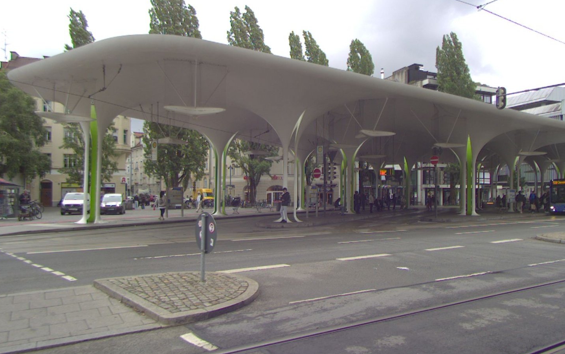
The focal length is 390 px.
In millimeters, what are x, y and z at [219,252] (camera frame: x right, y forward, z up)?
(-1451, 8879, -1666)

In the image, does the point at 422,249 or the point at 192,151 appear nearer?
the point at 422,249

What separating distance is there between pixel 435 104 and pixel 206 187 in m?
45.6

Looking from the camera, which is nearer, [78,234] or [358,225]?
[78,234]

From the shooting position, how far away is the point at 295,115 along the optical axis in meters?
20.7

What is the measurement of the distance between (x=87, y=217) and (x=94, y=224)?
11.8 ft

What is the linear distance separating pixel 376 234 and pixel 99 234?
31.6 ft

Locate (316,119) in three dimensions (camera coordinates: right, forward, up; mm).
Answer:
(2490, 28434, 4026)

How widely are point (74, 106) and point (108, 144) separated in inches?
1137

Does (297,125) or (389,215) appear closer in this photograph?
(297,125)

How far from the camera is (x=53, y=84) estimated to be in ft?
60.2

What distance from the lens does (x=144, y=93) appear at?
21109 millimetres

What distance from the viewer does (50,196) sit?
53.0 m

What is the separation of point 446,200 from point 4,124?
6500cm

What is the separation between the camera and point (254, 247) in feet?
32.6

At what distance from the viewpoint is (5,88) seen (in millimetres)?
40310

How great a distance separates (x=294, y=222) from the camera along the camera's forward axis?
19.1 m

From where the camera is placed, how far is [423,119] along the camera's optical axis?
29391mm

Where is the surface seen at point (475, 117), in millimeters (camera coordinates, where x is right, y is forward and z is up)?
(13205, 26869, 3891)

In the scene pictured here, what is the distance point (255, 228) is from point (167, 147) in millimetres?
33439

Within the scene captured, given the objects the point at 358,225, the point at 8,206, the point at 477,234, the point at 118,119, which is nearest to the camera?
the point at 477,234

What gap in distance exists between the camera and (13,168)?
40.0 m

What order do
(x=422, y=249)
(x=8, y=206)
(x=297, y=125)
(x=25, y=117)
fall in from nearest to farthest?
1. (x=422, y=249)
2. (x=297, y=125)
3. (x=8, y=206)
4. (x=25, y=117)
